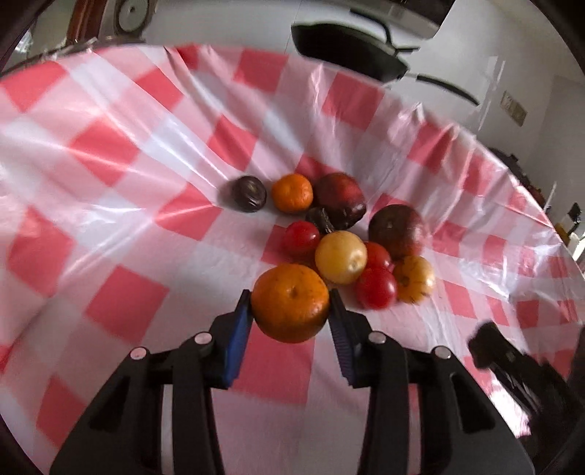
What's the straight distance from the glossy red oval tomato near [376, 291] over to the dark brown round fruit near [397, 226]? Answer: roughly 7.2 cm
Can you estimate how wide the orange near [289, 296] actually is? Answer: roughly 3.9 cm
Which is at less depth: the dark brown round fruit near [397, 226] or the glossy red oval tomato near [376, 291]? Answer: the glossy red oval tomato
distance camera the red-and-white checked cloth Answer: roughly 15.7 cm
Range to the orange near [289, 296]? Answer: roughly 10.6 cm
